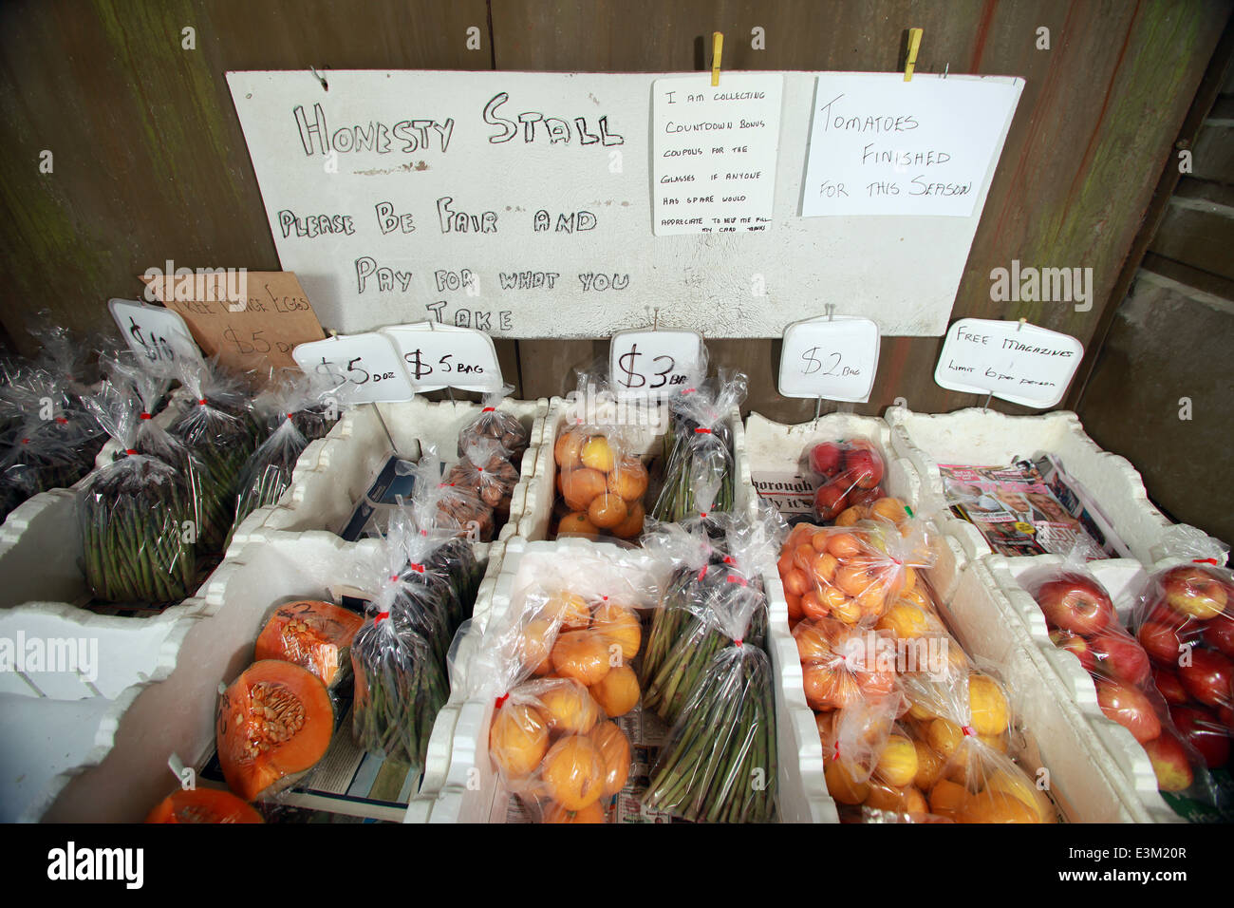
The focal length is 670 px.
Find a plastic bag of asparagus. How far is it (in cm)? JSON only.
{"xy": [715, 680], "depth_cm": 63.1}
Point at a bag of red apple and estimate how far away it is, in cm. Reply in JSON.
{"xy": [1115, 670], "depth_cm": 63.7}
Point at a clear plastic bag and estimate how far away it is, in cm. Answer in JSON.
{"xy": [140, 510], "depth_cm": 75.3}
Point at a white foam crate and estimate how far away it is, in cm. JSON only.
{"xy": [1017, 444], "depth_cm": 93.3}
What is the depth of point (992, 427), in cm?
92.3
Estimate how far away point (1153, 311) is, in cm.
77.6
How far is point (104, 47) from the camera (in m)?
0.71
